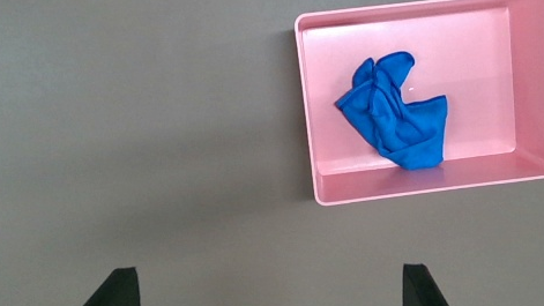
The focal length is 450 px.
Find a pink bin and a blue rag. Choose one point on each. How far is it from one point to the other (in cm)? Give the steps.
Pink bin: pixel (484, 49), depth ≈ 63.2 cm
Blue rag: pixel (404, 132), depth ≈ 61.4 cm
Difference in the image plane ≈ 16.6 cm
Depth difference = 63.2 − 61.4 = 1.8 cm
Total distance = √(difference in the image plane² + depth difference²) = √(16.6² + 1.8²) = 16.7 cm
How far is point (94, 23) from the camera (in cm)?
62.1
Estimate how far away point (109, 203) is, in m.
0.658
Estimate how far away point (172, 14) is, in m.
0.620
